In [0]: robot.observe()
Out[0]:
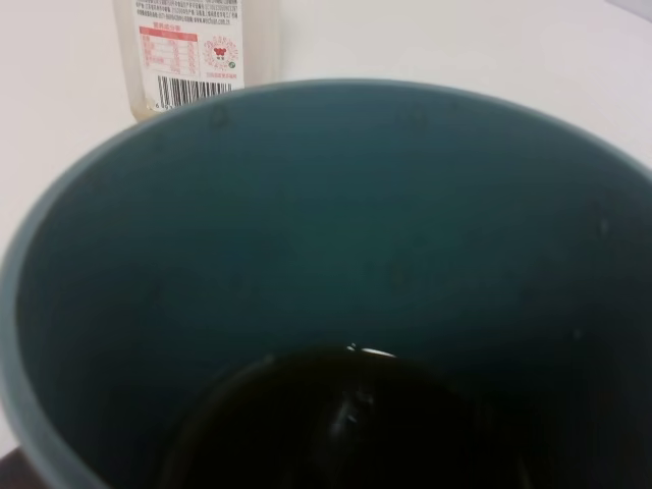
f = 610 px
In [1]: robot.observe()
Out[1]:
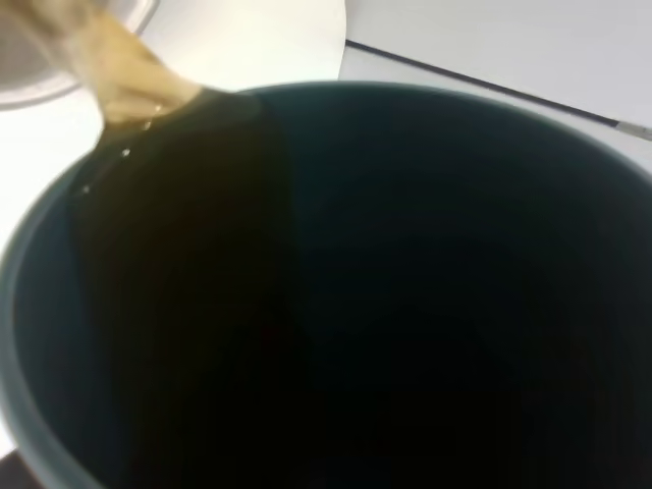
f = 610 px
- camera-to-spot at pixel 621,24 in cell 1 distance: 29.1 cm
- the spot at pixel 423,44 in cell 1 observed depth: 33.7 cm
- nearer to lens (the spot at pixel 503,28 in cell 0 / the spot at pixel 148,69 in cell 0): the spot at pixel 148,69 in cell 0
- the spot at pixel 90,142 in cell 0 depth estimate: 23.4 cm
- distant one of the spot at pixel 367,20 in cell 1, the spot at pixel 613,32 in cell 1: the spot at pixel 367,20 in cell 1
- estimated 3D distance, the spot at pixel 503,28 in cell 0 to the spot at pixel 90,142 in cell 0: 28.0 cm
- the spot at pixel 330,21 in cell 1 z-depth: 32.0 cm
